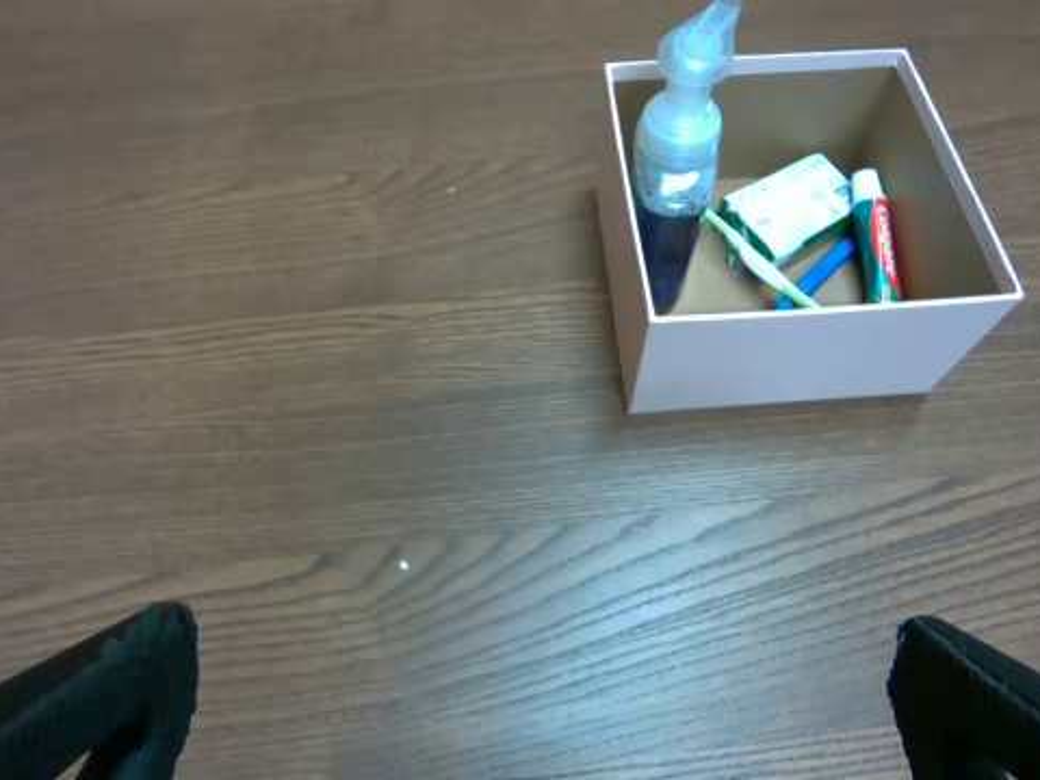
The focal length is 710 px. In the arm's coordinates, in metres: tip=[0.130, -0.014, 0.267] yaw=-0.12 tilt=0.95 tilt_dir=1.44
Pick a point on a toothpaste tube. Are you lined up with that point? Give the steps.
Toothpaste tube: at (869, 202)
Going straight down, the gripper lands at: (537, 734)
Offset right in the picture ≈ 0.206 m
Offset up in the picture ≈ 0.304 m
Picture right, in the arm's axes = (cos(yaw), sin(yaw)) = (cos(-0.12), sin(-0.12)) = (0.993, -0.120)
Picture up, in the arm's axes = (-sin(yaw), cos(yaw)) = (0.120, 0.993)
Move = offset right × picture right + offset up × picture up = 0.206 × (0.993, -0.120) + 0.304 × (0.120, 0.993) = (0.241, 0.277) m
New position = tip + move = (0.130, -0.014) + (0.241, 0.277) = (0.371, 0.263) m
Distance to move = √(0.241² + 0.277²) = 0.367 m
Lined up (within 0.02 m)? 0.367 ≥ 0.02, so no
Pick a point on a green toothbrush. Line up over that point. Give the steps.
Green toothbrush: at (755, 261)
Going straight down, the gripper lands at: (537, 734)
Offset right in the picture ≈ 0.133 m
Offset up in the picture ≈ 0.270 m
Picture right, in the arm's axes = (cos(yaw), sin(yaw)) = (cos(-0.12), sin(-0.12)) = (0.993, -0.120)
Picture up, in the arm's axes = (-sin(yaw), cos(yaw)) = (0.120, 0.993)
Move = offset right × picture right + offset up × picture up = 0.133 × (0.993, -0.120) + 0.270 × (0.120, 0.993) = (0.164, 0.252) m
New position = tip + move = (0.130, -0.014) + (0.164, 0.252) = (0.294, 0.238) m
Distance to move = √(0.164² + 0.252²) = 0.301 m
Already lined up (within 0.02 m)? 0.301 ≥ 0.02, so no
